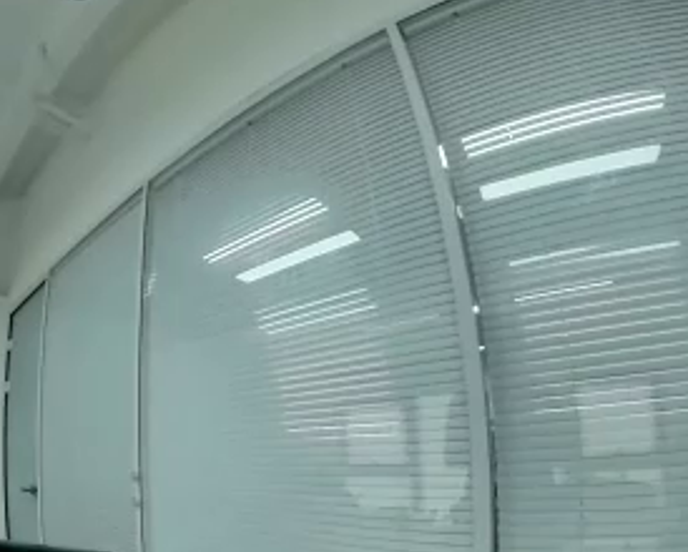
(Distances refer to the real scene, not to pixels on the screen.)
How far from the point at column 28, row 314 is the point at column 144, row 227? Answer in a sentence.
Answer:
It's about 162.0 centimetres.
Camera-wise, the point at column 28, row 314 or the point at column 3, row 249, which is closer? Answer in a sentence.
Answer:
The point at column 28, row 314 is nearer.
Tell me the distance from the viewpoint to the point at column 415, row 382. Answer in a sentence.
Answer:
The depth is 76.2 centimetres.
